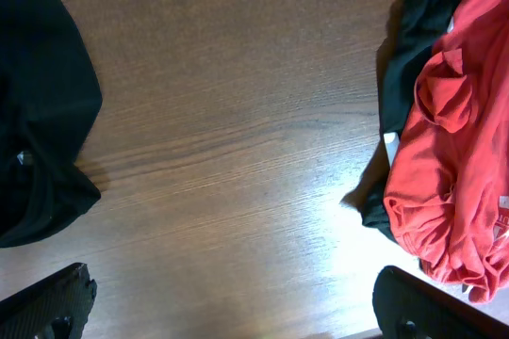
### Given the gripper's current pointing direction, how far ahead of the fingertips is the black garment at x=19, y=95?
Around 200 millimetres forward.

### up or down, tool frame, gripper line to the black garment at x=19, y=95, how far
Target offset 19 millimetres up.

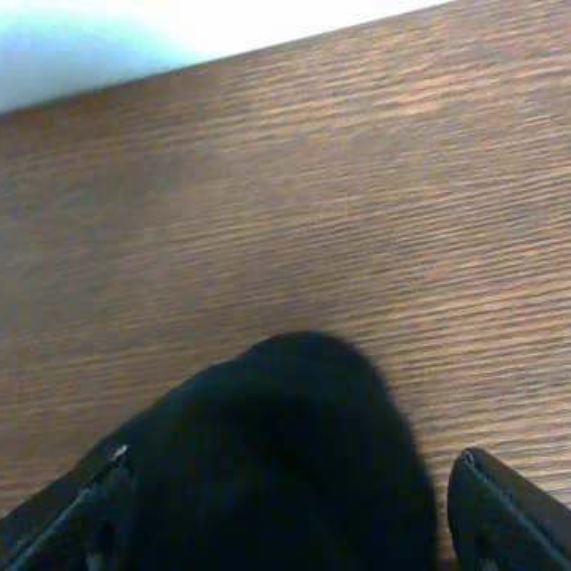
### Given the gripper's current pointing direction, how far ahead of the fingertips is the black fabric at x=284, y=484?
Around 19 millimetres forward.

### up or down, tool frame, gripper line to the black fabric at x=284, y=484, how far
Target offset 22 millimetres down.

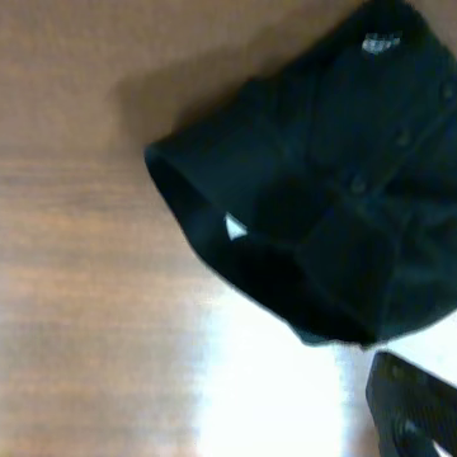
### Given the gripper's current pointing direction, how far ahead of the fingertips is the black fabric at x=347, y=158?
Around 188 millimetres forward.

